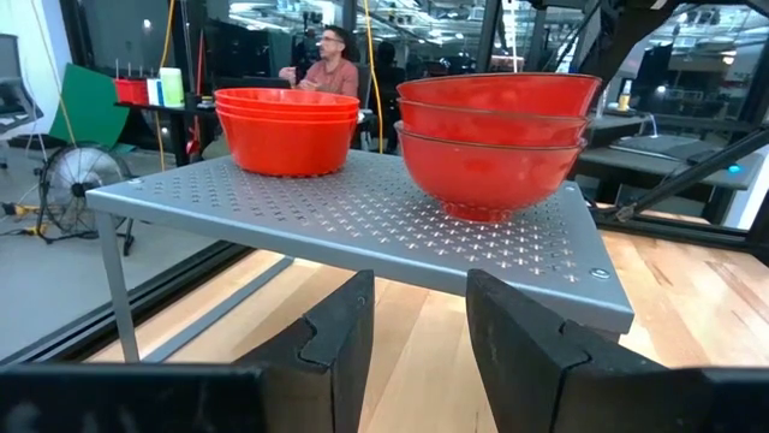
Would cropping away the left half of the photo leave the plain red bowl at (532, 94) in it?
yes
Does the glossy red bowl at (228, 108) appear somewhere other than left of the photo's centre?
no
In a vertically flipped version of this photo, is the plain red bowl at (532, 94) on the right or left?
right
